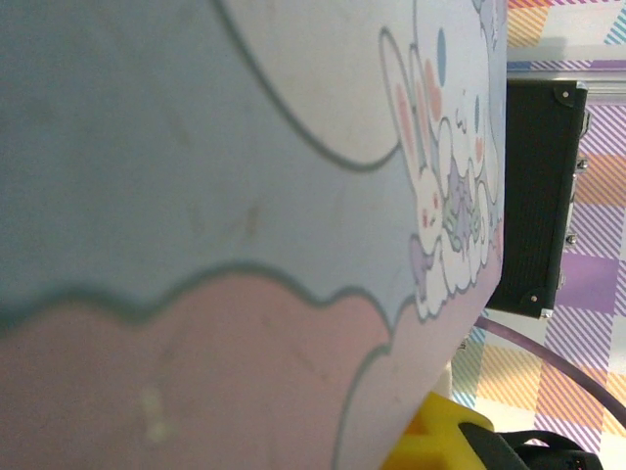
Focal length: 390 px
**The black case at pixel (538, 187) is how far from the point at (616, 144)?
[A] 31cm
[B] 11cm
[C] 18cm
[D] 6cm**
[A] 31cm

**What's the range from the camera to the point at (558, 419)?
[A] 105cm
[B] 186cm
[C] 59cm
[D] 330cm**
[C] 59cm

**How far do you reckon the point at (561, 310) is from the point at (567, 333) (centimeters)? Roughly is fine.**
4cm

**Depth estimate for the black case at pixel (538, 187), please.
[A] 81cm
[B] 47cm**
[B] 47cm

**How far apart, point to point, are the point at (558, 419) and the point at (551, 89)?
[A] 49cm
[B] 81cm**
[A] 49cm

